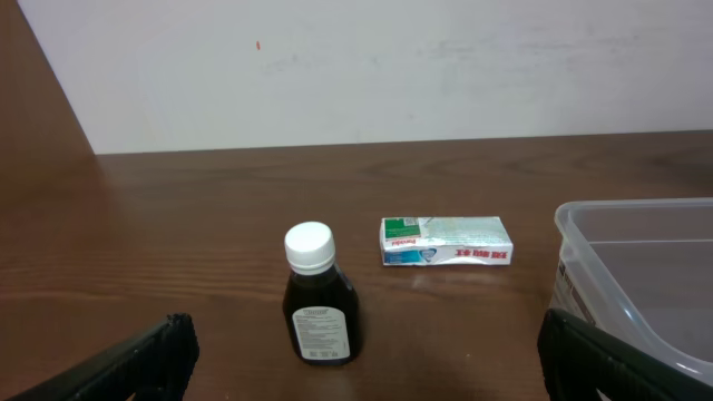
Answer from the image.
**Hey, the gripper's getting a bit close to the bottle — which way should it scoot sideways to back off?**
right

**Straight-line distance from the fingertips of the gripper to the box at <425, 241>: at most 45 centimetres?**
yes

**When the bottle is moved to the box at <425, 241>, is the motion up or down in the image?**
up

